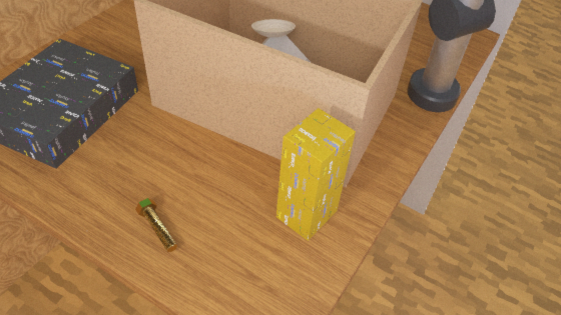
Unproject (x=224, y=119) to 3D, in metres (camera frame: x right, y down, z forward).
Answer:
(-0.093, -0.065, 0.883)

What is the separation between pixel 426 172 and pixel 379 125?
28.32 inches

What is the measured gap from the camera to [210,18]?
99.5cm

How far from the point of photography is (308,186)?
2.293 ft

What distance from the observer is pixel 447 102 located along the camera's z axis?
96.2cm

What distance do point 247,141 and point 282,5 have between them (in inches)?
11.06

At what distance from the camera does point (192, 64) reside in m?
0.824

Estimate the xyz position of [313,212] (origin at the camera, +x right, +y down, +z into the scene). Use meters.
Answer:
(0.046, 0.077, 0.730)

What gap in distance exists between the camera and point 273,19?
97.8 cm

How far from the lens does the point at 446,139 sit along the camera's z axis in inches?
58.03

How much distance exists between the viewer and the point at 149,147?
0.891 m

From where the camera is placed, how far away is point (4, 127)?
829 millimetres

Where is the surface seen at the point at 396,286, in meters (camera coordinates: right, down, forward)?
(0.354, 0.393, 1.575)

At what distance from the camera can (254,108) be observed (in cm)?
82.7
